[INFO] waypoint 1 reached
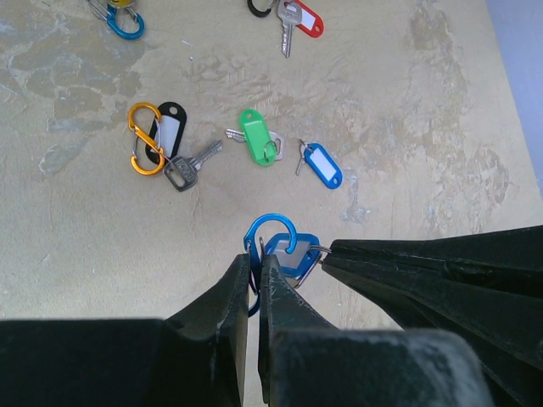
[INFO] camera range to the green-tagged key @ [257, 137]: 27.2 cm
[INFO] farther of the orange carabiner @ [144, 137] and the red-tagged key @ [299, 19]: The red-tagged key
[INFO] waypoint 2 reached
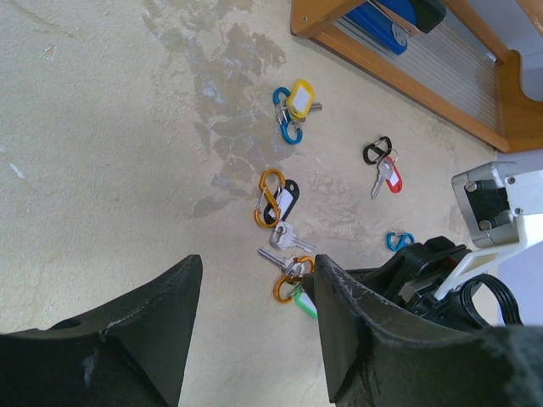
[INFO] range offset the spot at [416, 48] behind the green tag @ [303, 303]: 13.5 cm
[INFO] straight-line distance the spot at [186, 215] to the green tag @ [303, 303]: 13.6 cm
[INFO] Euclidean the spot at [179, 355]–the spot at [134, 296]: 3.1 cm
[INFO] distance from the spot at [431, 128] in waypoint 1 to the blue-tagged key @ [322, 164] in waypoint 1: 17.1 cm
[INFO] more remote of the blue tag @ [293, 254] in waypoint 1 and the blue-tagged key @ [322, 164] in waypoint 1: The blue-tagged key
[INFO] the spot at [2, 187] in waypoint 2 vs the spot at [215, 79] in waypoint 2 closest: The spot at [2, 187] in waypoint 2
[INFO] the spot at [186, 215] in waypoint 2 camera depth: 24.0 cm
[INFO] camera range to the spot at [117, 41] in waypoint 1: 23.1 cm
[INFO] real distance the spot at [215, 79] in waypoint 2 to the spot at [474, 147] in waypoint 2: 47.1 cm
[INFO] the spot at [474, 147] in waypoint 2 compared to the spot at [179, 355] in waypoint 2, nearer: The spot at [179, 355] in waypoint 2
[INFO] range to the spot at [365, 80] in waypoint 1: 34.1 cm
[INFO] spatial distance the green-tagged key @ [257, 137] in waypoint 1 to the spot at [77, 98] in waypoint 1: 13.0 cm
